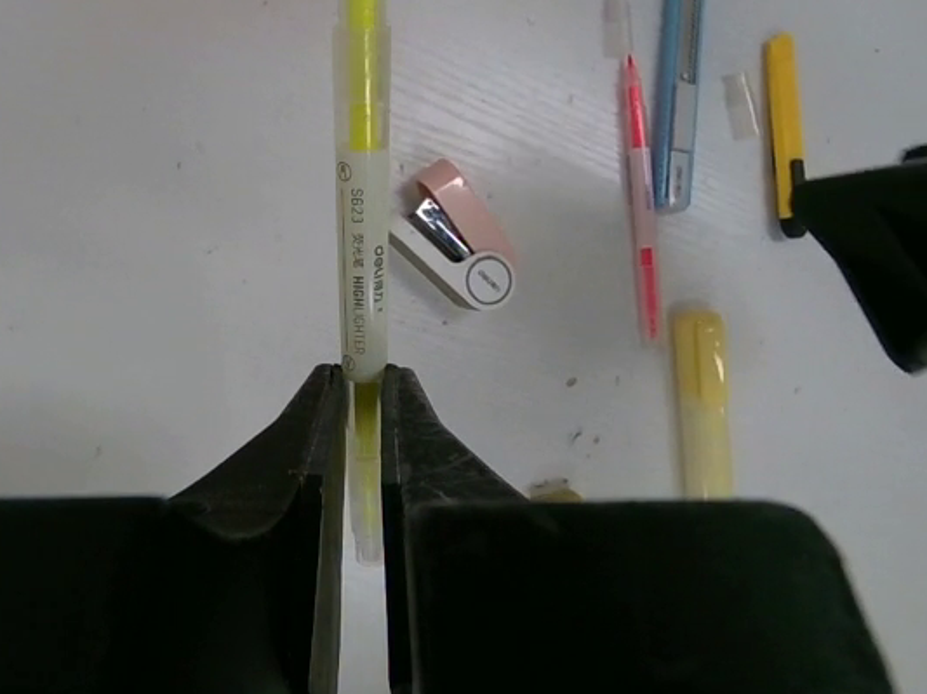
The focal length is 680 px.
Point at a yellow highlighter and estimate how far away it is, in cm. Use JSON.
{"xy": [698, 329], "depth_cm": 33.0}
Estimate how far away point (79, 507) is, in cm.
3.5
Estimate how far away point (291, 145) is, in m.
0.301
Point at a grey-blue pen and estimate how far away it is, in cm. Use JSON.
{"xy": [682, 18], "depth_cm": 32.5}
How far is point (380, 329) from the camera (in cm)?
14.0
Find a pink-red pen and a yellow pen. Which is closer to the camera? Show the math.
Pink-red pen: pixel (644, 221), depth ≈ 33.0 cm
Yellow pen: pixel (362, 39), depth ≈ 11.8 cm
Comparison: 11.8 < 33.0
Closer: yellow pen
